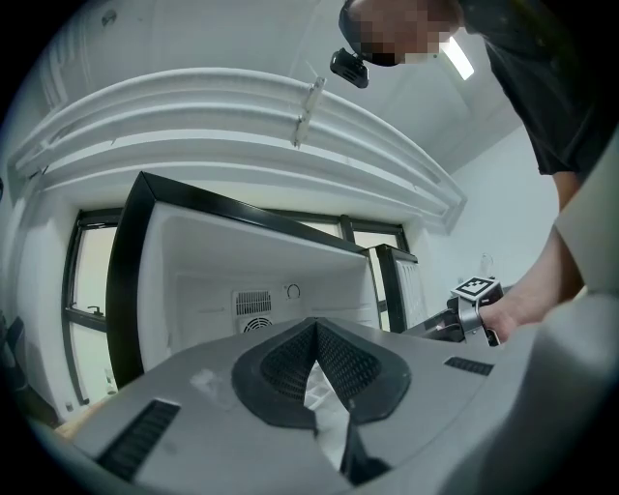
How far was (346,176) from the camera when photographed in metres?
1.14

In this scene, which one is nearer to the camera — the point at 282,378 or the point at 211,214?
the point at 282,378

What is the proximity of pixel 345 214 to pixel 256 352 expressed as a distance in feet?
4.49

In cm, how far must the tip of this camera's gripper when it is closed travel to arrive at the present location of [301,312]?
32.7

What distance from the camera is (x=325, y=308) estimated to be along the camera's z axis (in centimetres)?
39.0

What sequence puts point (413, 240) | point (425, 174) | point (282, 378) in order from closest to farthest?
1. point (282, 378)
2. point (425, 174)
3. point (413, 240)

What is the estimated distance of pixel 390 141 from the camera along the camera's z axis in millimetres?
795

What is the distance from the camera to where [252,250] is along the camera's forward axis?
0.561ft

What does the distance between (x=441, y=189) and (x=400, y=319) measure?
76.27 inches

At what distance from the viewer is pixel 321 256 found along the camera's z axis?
24.2cm

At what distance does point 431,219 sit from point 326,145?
6.059ft

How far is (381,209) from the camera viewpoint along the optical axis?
1.32m

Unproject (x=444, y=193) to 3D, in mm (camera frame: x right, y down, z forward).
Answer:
(1691, -694, 1431)

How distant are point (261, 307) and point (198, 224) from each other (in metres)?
0.28

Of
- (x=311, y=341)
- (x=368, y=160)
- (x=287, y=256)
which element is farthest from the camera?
(x=368, y=160)

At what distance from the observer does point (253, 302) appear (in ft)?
1.02

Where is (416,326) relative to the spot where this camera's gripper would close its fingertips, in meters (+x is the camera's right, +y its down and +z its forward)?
(0.166, 0.079, 0.087)

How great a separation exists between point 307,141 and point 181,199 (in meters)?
0.92

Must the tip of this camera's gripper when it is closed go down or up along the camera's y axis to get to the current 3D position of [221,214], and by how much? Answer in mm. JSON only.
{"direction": "up", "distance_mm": 82}

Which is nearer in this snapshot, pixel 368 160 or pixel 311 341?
pixel 311 341

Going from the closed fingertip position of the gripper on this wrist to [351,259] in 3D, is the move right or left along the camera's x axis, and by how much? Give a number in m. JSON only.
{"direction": "right", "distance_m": 0.074}

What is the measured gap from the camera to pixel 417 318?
421 millimetres

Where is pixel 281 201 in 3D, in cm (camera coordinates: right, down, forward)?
(-22.3, -34.1, 103.4)

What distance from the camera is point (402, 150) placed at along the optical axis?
857 mm

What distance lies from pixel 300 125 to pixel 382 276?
84.7 centimetres

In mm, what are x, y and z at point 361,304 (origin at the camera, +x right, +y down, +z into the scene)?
(117, 136, 329)

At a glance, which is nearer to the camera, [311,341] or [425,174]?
[311,341]
